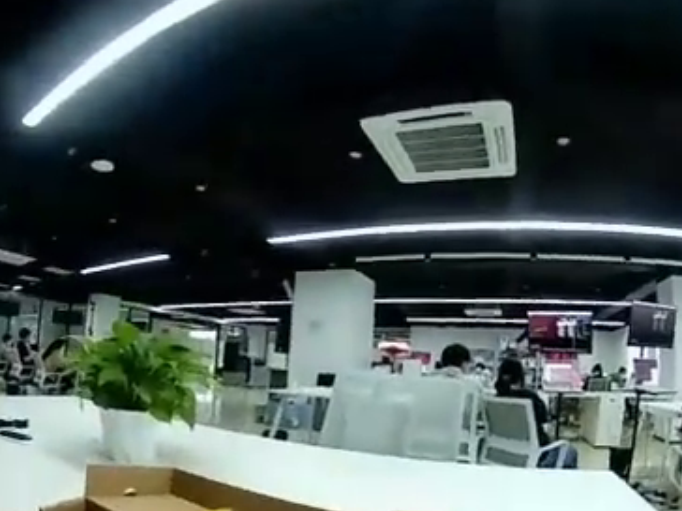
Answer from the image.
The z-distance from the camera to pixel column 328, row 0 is 172 cm.
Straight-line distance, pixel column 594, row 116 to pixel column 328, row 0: 185 cm.
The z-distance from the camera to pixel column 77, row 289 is 514 cm.
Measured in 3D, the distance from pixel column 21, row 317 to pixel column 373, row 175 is 544 cm.
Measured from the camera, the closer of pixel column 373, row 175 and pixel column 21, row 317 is pixel column 373, row 175.
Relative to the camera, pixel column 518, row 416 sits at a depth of 209 cm.
